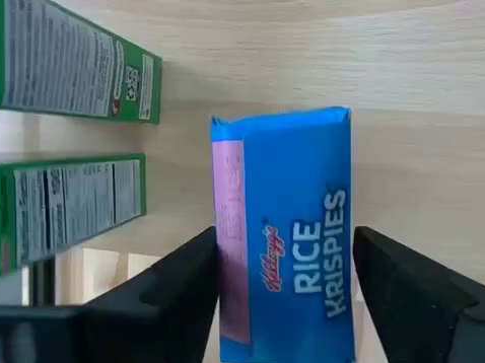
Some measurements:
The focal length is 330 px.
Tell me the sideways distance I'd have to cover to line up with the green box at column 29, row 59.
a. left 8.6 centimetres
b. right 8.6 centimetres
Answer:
a. left 8.6 centimetres
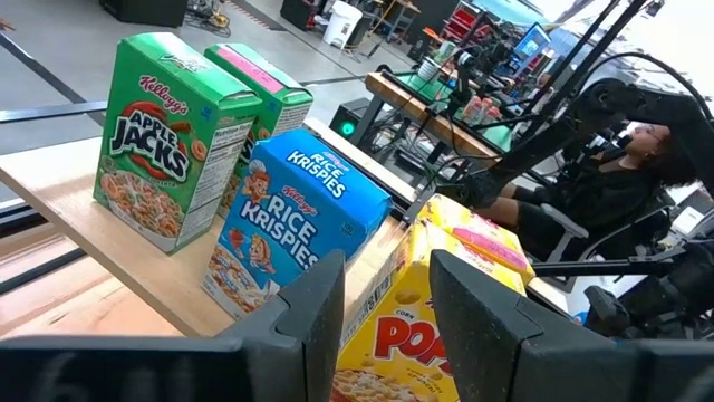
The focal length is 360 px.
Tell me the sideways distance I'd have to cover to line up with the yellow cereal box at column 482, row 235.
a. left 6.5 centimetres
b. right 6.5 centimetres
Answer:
b. right 6.5 centimetres
